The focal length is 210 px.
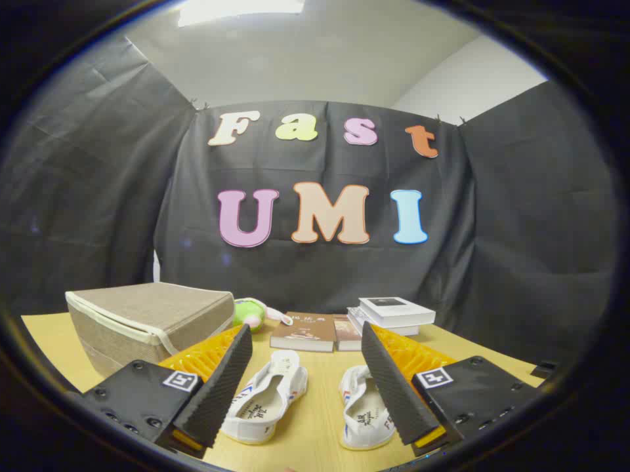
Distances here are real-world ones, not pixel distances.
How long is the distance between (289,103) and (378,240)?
111.8cm

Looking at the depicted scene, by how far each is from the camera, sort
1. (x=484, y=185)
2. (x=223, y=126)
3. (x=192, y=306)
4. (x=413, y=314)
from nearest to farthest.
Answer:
(x=192, y=306), (x=413, y=314), (x=484, y=185), (x=223, y=126)

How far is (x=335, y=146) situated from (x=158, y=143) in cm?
98.4

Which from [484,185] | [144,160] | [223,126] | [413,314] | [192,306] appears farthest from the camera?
[223,126]

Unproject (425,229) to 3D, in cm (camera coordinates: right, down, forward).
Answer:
(57.6, -4.6, 101.9)

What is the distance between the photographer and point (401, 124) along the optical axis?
44.80 inches

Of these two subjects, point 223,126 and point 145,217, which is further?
point 223,126

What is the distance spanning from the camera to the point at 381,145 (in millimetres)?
1103

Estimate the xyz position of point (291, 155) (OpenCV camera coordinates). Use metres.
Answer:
(-0.121, -0.495, 1.065)

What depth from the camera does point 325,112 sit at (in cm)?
111.8

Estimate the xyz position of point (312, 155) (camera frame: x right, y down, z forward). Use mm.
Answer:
(-10, -490, 1070)

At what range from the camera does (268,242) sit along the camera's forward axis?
0.994 metres

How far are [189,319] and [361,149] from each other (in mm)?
1175

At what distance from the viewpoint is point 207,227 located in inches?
38.18

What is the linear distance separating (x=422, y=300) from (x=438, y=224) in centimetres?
46.0

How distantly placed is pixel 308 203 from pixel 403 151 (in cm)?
68.4

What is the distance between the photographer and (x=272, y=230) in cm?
100.2

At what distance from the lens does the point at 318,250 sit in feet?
3.282

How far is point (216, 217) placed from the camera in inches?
39.21

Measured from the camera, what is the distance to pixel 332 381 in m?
0.335

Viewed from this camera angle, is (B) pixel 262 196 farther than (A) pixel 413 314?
Yes

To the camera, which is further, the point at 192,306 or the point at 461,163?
the point at 461,163

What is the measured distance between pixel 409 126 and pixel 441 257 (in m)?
0.962
